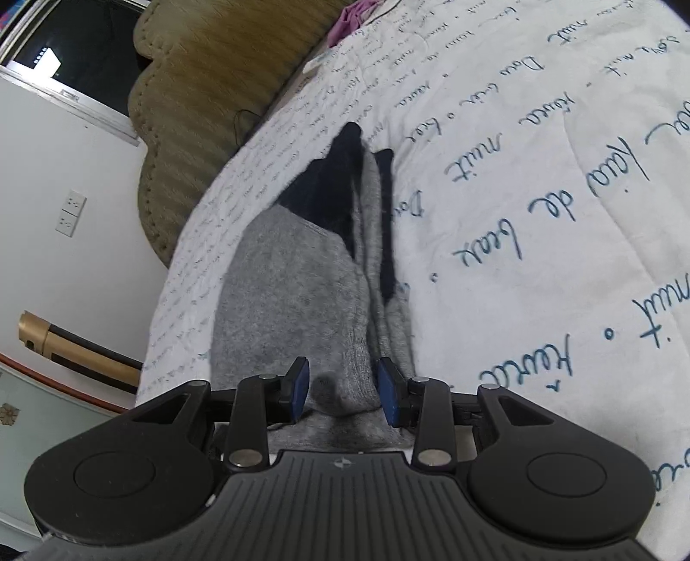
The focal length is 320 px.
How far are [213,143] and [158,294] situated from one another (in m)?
0.631

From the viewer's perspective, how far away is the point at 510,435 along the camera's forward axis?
6.0cm

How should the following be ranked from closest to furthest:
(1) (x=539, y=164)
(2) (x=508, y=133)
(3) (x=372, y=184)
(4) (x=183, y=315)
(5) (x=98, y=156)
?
(1) (x=539, y=164)
(2) (x=508, y=133)
(3) (x=372, y=184)
(4) (x=183, y=315)
(5) (x=98, y=156)

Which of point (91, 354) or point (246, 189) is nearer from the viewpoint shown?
point (246, 189)

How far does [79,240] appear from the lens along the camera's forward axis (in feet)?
3.002

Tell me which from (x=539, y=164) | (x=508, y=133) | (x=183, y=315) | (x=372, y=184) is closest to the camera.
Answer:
(x=539, y=164)

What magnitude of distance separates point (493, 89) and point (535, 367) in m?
0.188

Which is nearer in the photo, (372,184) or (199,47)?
(372,184)

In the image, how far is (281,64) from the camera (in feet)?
3.564

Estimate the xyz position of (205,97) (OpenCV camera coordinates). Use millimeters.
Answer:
(-534, -743, 984)

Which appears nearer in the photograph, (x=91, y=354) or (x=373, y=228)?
(x=373, y=228)

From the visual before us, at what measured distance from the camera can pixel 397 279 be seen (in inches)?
7.21

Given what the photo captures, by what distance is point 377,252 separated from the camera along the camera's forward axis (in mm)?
191

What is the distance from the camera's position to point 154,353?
2.213 ft

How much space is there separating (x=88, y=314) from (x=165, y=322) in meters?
0.679

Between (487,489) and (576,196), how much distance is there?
0.435ft

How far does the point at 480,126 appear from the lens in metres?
0.175

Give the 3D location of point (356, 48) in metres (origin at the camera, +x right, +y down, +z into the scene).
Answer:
(0.024, -0.450, 0.470)

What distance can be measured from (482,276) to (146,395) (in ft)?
2.435

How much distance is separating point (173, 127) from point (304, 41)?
27.25 inches

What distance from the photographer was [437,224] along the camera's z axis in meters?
0.176

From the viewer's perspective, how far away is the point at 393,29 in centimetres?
38.8

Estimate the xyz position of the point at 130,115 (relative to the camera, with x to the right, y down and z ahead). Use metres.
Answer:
(-0.809, -0.663, 0.868)
